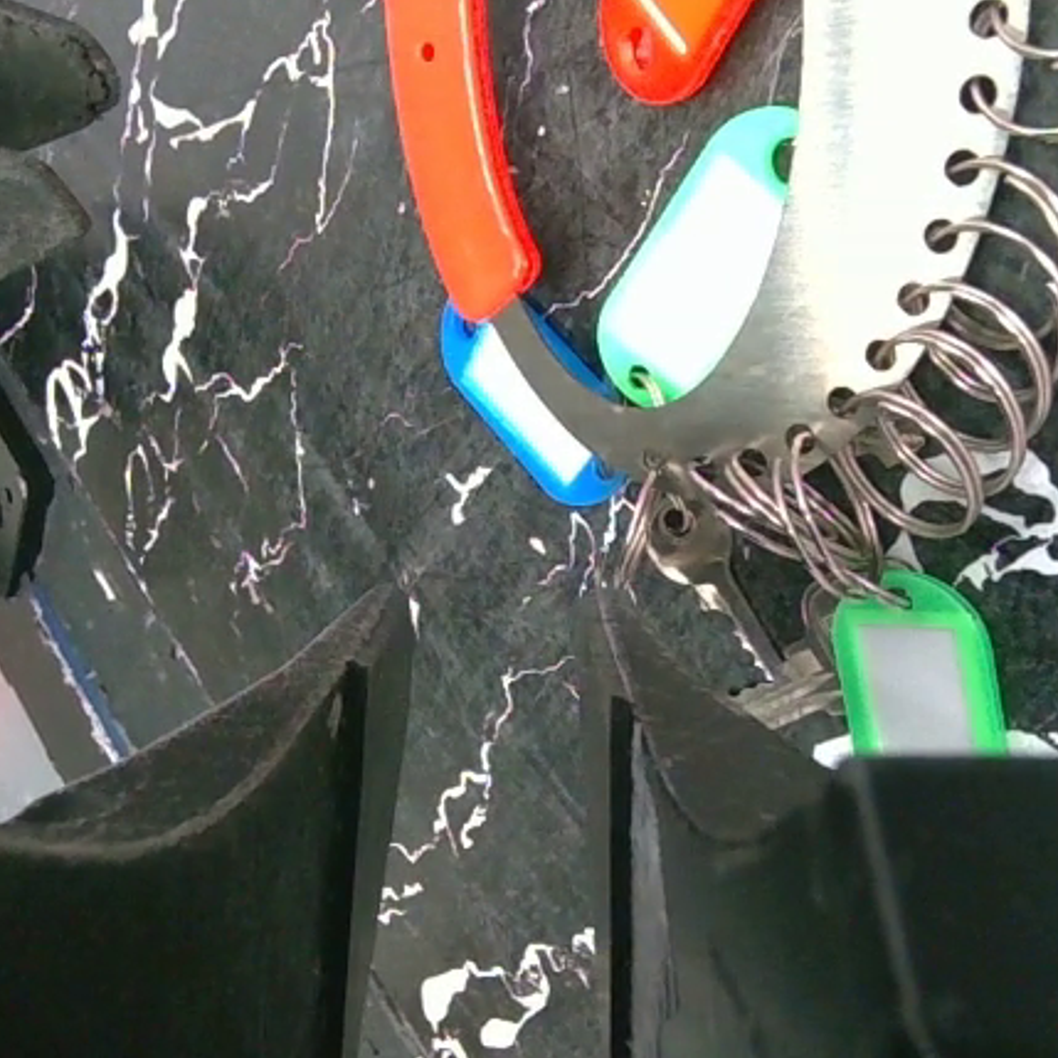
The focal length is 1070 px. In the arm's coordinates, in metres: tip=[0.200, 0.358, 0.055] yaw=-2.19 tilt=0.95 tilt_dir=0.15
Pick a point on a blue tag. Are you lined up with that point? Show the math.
Blue tag: pixel (553, 457)
Spot straight below the gripper: (640, 552)
Offset right in the image ~ -0.016 m
Offset up in the image ~ 0.013 m
Image right, in the arm's axes = (cos(yaw), sin(yaw)) = (cos(-2.19), sin(-2.19)) = (-0.580, -0.814)
Image up, in the arm's axes = (-sin(yaw), cos(yaw)) = (0.814, -0.580)
Move = offset right * image right + offset up * image up = -0.016 * (-0.580, -0.814) + 0.013 * (0.814, -0.580) = (0.020, 0.005) m
New position = tip + move = (0.200, 0.358) + (0.020, 0.005) = (0.220, 0.363) m
Length of the move = sqrt(0.020**2 + 0.005**2) = 0.021 m
Lined up (within 0.02 m)? 0.021 >= 0.02, so no
